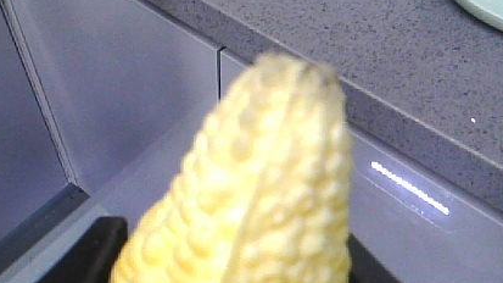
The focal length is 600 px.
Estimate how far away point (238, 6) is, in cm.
51.7
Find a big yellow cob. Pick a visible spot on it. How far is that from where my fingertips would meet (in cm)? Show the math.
Where the fingertips would meet: at (220, 261), depth ≈ 12.0 cm
Big yellow cob: at (229, 282), depth ≈ 7.9 cm
Forward = object depth - fingertip depth = 7.9 - 12.0 = -4.1 cm
Right of the fingertips ≈ 0.1 cm
Down from the fingertips ≈ -0.7 cm
Distance = √(forward² + right² + down²) = √((-4.1)² + 0.1² + (-0.7)²) = 4.2 cm
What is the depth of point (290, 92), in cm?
8.6
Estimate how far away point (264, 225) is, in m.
0.081
